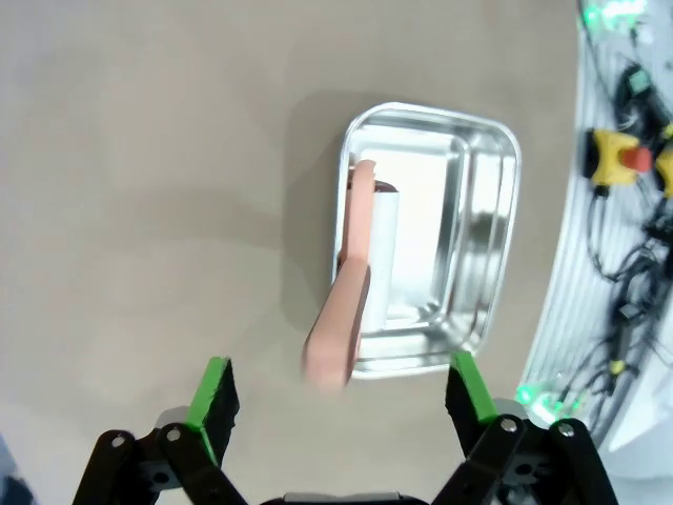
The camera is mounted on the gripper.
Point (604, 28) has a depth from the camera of 16.3 in.
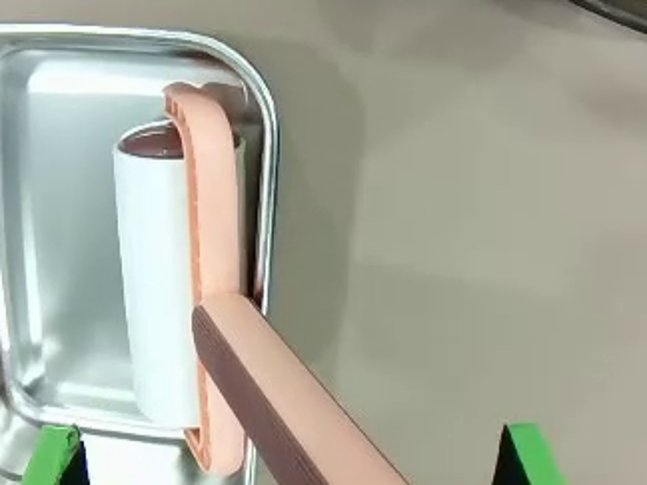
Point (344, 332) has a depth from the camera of 11.3 in.
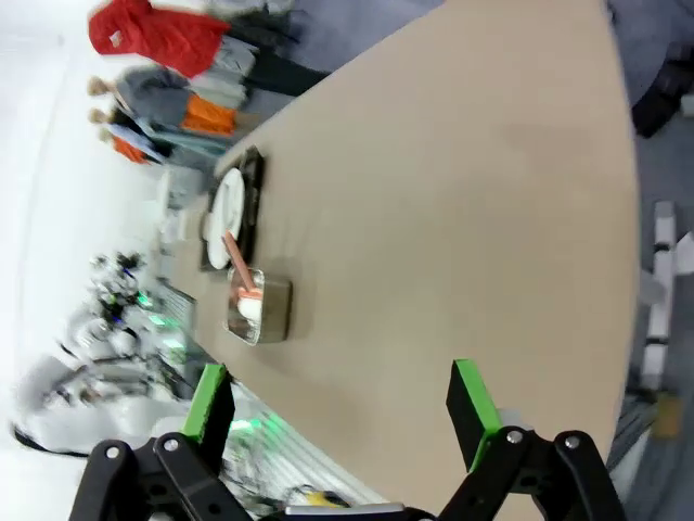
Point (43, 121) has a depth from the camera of 129.6 in.
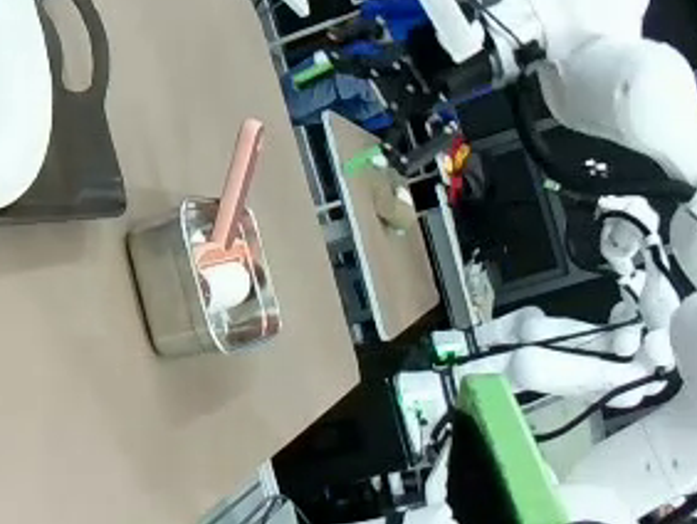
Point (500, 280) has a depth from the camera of 203.7 in.
